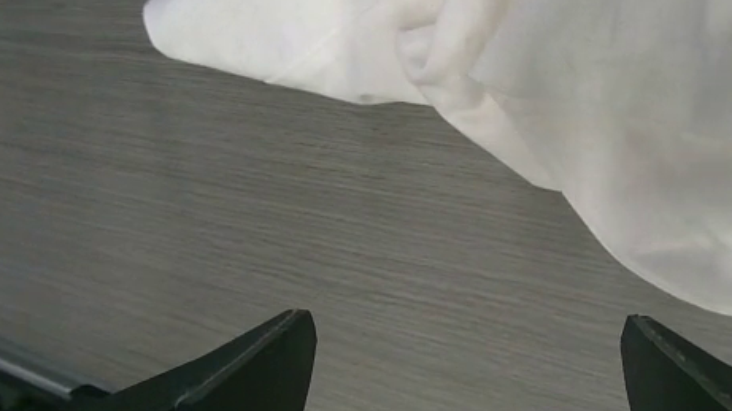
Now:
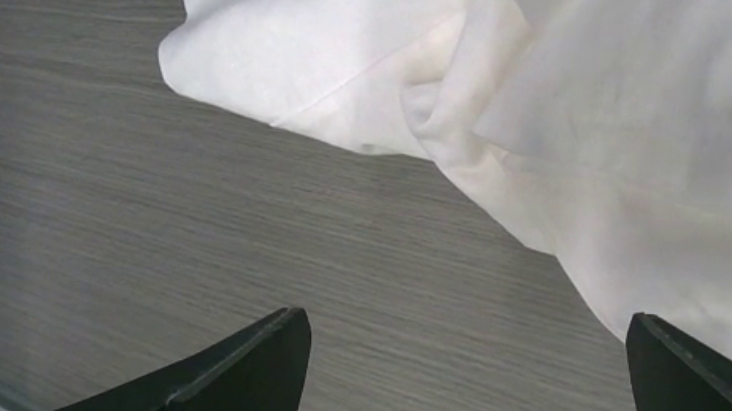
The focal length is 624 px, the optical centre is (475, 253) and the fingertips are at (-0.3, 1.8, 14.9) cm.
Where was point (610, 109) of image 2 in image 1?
[607, 42]
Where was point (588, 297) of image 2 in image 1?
[597, 232]
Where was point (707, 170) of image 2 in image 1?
[710, 96]
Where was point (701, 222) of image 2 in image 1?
[705, 149]
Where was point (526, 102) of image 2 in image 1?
[521, 41]
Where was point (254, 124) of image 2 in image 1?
[249, 82]
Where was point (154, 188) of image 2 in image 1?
[158, 154]
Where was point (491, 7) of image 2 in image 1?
out of view
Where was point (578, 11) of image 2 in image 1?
out of view
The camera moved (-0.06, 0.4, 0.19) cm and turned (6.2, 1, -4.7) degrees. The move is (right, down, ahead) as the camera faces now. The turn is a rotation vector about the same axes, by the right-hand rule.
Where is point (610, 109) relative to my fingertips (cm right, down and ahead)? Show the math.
Same point in image 1: (607, 42)
Lens distortion: small
Corrected for the turn = (607, 42) rotated by (-6.2, -1, 4.7) degrees = (606, 126)
Parallax in y = 126 - 109 = 17 px
Pixels from centre = 126 - 253 = -127 px
Depth = (focal length * move down - pixels from centre * move ahead) / parallax = (624 * 0.4 - (-127) * 0.19) / 17 = (249.6 - (-24.13)) / 17 = 273.73 / 17 = 16.1 cm
Right of the camera = (x - centre x) * depth / focal length = (610 - 475) * 16.1 / 624 = 3.5 cm
Down from the camera = (y - centre y) * depth / focal length = (109 - 253) * 16.1 / 624 = -3.7 cm
From the fingertips = (right, down, depth) - fingertips = (3.5, -3.7, 16.1) - (-0.3, 1.8, 14.9) = (3.8, -5.5, 1.2) cm
Between the fingers? no
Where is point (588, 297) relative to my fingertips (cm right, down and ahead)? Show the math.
Same point in image 1: (597, 232)
Lens distortion: small
Corrected for the turn = (597, 232) rotated by (-6.2, -1, 4.7) degrees = (585, 309)
Parallax in y = 309 - 297 = 12 px
Pixels from centre = 309 - 253 = 56 px
Depth = (focal length * move down - pixels from centre * move ahead) / parallax = (624 * 0.4 - 56 * 0.19) / 12 = (249.6 - 10.64) / 12 = 238.96 / 12 = 19.9 cm
Right of the camera = (x - centre x) * depth / focal length = (588 - 475) * 19.9 / 624 = 3.6 cm
Down from the camera = (y - centre y) * depth / focal length = (297 - 253) * 19.9 / 624 = 1.4 cm
From the fingertips = (right, down, depth) - fingertips = (3.6, 1.4, 19.9) - (-0.3, 1.8, 14.9) = (3.9, -0.4, 5.0) cm
Between the fingers? no
